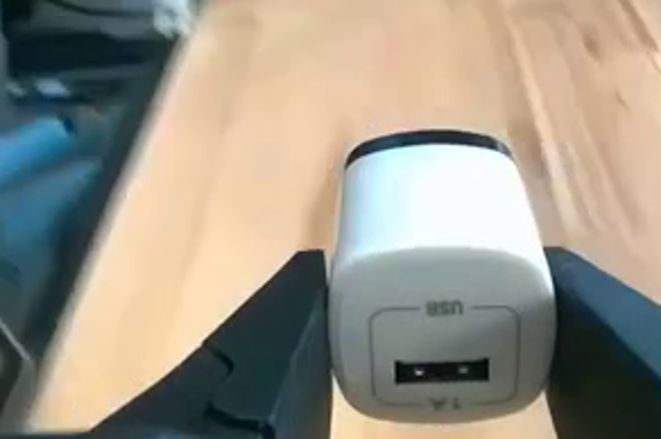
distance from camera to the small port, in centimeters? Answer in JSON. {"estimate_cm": 9.4}
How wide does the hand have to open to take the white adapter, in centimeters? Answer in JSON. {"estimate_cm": 2.7}
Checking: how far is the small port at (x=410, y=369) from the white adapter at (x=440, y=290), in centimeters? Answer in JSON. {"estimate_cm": 1.2}
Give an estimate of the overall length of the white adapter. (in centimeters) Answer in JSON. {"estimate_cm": 4.2}
